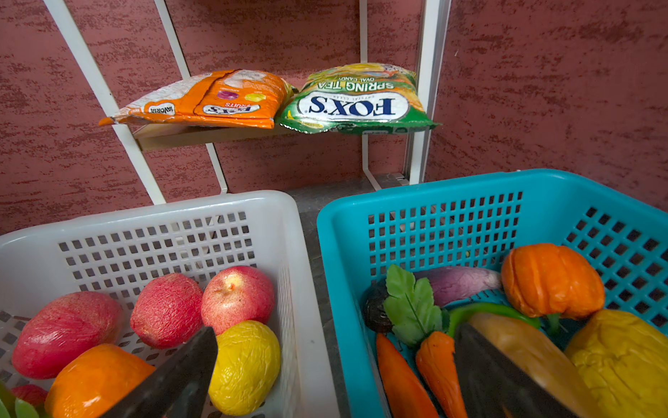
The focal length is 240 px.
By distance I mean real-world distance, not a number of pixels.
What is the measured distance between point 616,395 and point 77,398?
0.318 metres

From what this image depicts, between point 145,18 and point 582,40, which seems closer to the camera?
point 582,40

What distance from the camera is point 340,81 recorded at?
22.7cm

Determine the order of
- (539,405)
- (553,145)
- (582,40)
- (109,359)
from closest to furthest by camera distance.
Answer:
1. (539,405)
2. (109,359)
3. (582,40)
4. (553,145)

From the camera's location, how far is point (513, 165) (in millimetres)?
308

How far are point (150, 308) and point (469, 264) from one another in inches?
12.02

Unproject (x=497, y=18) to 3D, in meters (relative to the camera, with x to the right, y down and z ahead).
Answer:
(0.204, -0.223, 0.297)

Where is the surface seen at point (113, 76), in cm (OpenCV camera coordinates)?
(-32.4, -18.2, 34.7)

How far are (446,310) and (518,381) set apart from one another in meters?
0.163

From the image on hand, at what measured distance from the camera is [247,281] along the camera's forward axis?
21.5 centimetres

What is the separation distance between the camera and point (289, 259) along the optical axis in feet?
0.555

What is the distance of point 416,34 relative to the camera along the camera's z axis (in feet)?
1.344

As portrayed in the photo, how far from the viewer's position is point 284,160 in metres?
0.460

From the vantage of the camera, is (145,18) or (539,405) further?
(145,18)

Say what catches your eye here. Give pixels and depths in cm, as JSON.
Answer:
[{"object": "grey basket", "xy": [141, 217], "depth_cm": 22.2}, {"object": "blue basket", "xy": [438, 192], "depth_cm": 23.2}, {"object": "yellow fruit", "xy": [244, 366], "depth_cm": 16.1}]

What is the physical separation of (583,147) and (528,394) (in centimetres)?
27.5

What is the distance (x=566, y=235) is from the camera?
0.781ft

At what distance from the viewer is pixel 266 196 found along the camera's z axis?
0.235 m
